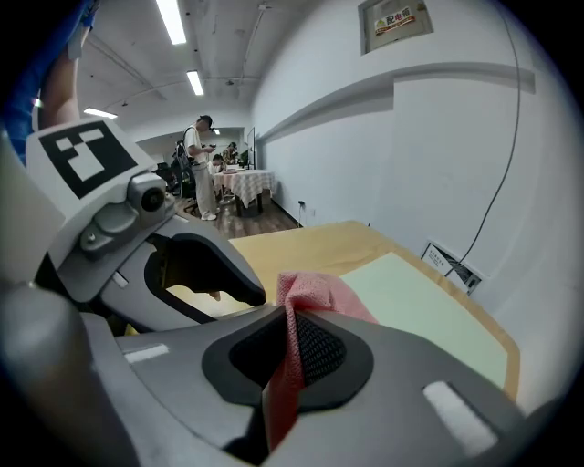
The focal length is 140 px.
The estimated depth of the pink cloth at (315,293) from the camera is 106 mm.
Comparing the point at (223,139) and the point at (329,352), the smaller distance from the camera belongs to the point at (329,352).
The point at (316,186) appears at a camera distance of 1422 mm.
